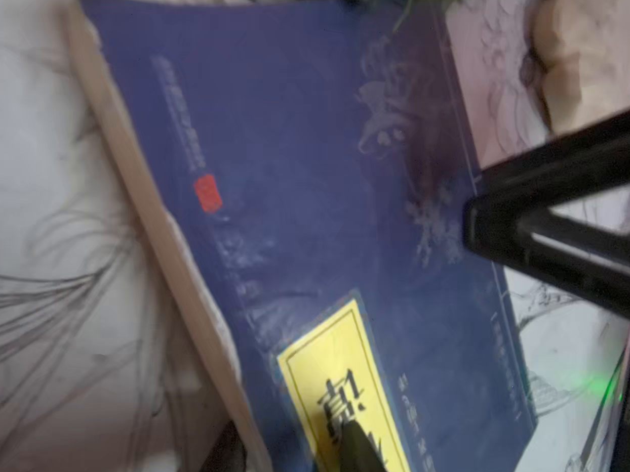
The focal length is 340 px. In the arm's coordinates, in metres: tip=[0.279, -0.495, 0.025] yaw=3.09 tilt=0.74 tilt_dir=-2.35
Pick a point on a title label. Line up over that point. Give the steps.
Title label: pixel (325, 359)
Spot straight below the gripper: (296, 439)
Error right in the picture ≈ 0.005 m
Error up in the picture ≈ 0.022 m
Picture right, in the arm's axes = (cos(yaw), sin(yaw)) = (cos(3.09), sin(3.09)) = (-0.999, 0.052)
Picture up, in the arm's axes = (-sin(yaw), cos(yaw)) = (-0.052, -0.999)
Move = error right × picture right + error up × picture up = 0.005 × (-0.999, 0.052) + 0.022 × (-0.052, -0.999) = (-0.006, -0.022) m
New position = tip + move = (0.279, -0.495) + (-0.006, -0.022) = (0.273, -0.517) m
Distance to move = √((-0.006)² + (-0.022)²) = 0.023 m
Already lined up (within 0.02 m)? 0.023 ≥ 0.02, so no
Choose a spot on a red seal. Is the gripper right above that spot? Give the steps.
Red seal: pixel (208, 192)
Spot straight below the gripper: (296, 439)
Error right in the picture ≈ -0.028 m
Error up in the picture ≈ 0.062 m
Picture right, in the arm's axes = (cos(yaw), sin(yaw)) = (cos(3.09), sin(3.09)) = (-0.999, 0.052)
Picture up, in the arm's axes = (-sin(yaw), cos(yaw)) = (-0.052, -0.999)
Move = error right × picture right + error up × picture up = -0.028 × (-0.999, 0.052) + 0.062 × (-0.052, -0.999) = (0.025, -0.063) m
New position = tip + move = (0.279, -0.495) + (0.025, -0.063) = (0.304, -0.558) m
Distance to move = √(0.025² + (-0.063)²) = 0.068 m
Lined up (within 0.02 m)? 0.068 ≥ 0.02, so no
